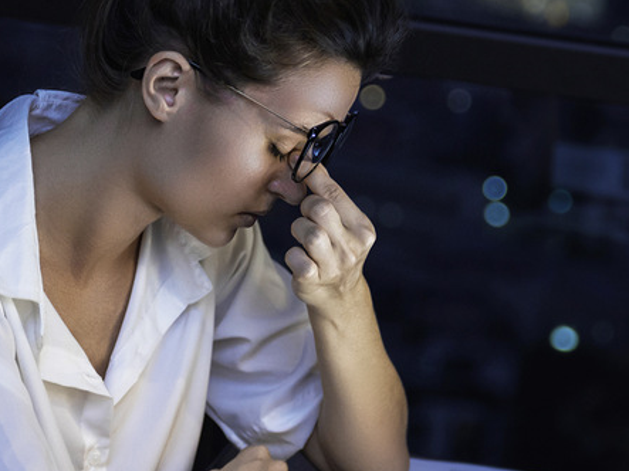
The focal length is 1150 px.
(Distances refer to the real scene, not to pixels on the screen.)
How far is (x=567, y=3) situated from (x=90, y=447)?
3.73 ft

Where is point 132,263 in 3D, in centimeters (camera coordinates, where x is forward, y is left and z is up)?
(145, 23, -4)

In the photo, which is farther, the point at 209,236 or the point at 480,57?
the point at 480,57

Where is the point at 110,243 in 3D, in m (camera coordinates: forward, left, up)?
(1.36, 0.24, -0.01)

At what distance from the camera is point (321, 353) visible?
4.66ft

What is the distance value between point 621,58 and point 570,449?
0.76m

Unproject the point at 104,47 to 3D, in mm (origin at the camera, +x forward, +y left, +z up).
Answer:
(1285, 235, 210)

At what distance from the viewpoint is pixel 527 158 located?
82.5 inches

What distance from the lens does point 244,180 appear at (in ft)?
4.10

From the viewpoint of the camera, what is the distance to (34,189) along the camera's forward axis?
4.18 feet

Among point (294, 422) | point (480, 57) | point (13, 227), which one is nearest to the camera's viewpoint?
point (13, 227)

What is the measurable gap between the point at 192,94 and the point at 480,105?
3.22 ft

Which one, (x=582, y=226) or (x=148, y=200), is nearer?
(x=148, y=200)

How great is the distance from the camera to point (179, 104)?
1.23 m

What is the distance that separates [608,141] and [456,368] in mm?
500

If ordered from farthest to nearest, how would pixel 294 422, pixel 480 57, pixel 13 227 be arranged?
pixel 480 57 > pixel 294 422 > pixel 13 227

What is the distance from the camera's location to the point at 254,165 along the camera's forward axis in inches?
48.8

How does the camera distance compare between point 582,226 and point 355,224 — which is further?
point 582,226

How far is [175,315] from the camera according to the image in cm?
140

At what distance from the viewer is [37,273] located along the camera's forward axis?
118 centimetres

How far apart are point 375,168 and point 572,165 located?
357 mm

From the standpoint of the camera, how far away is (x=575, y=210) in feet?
6.86

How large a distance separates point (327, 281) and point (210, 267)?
0.19m
